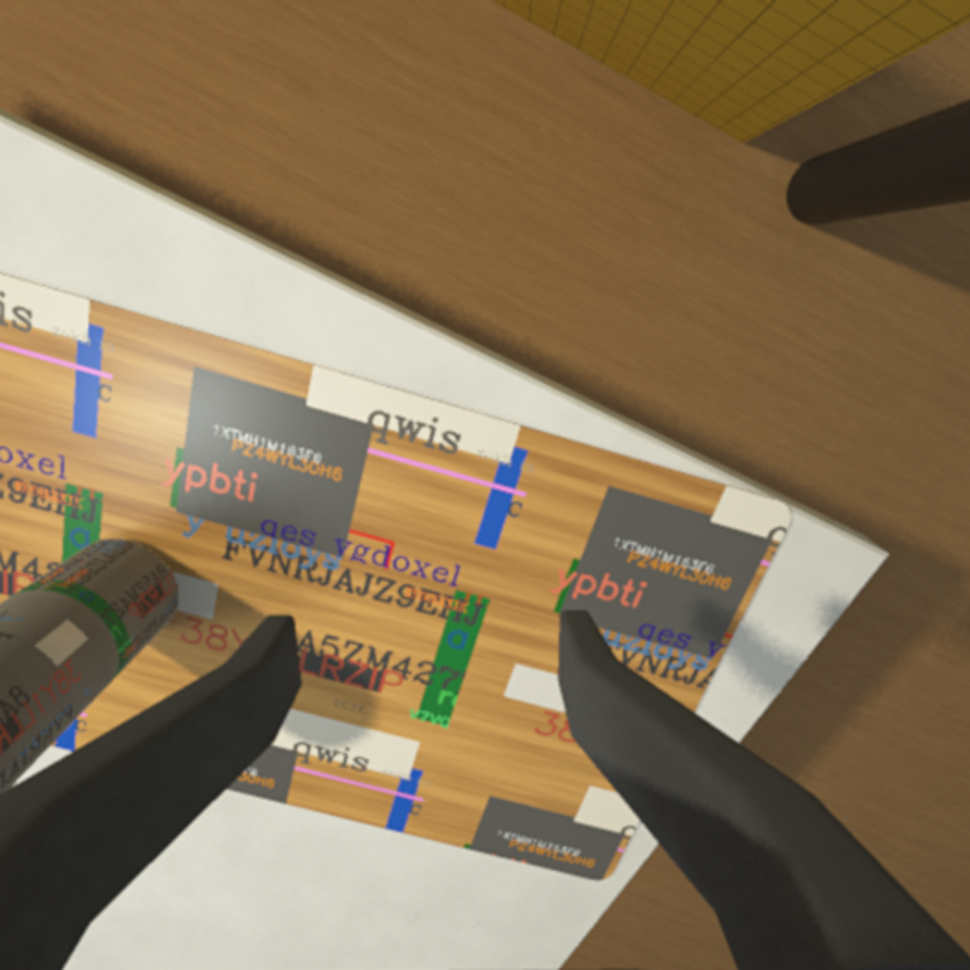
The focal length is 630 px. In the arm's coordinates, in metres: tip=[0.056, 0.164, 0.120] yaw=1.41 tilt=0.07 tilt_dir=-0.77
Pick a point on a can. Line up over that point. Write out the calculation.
Can: pixel (52, 658)
Spot straight below the gripper: (469, 439)
Gap right in the picture ~ -0.149 m
Gap up in the picture ~ -0.060 m
Picture right, in the arm's axes = (cos(yaw), sin(yaw)) = (cos(1.41), sin(1.41)) = (0.160, 0.987)
Picture up, in the arm's axes = (-sin(yaw), cos(yaw)) = (-0.987, 0.160)
Move = gap right * picture right + gap up * picture up = -0.149 * (0.160, 0.987) + (-0.060) * (-0.987, 0.160) = (0.035, -0.157) m
Goal = tip + move = (0.056, 0.164) + (0.035, -0.157) = (0.091, 0.007) m
Distance to move = sqrt(0.035**2 + (-0.157)**2) = 0.161 m
Lined up to begin with (within 0.02 m)? 0.161 >= 0.02, so no
